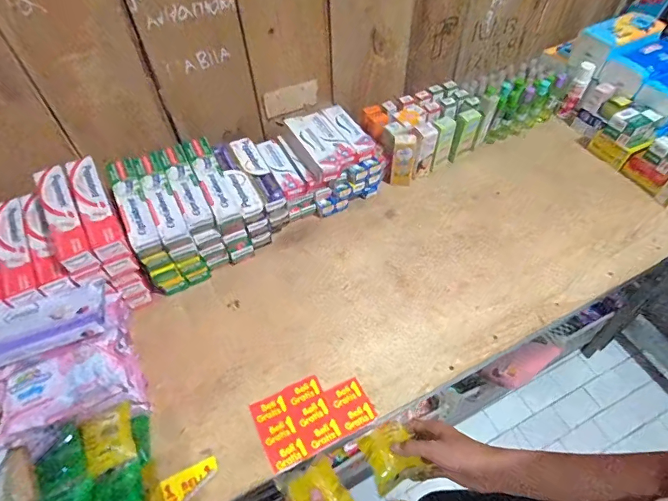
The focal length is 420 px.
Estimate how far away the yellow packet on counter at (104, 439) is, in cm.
59.4
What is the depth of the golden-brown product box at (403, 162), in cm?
91.5
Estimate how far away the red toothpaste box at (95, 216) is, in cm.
70.2
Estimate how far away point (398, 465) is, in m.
0.565
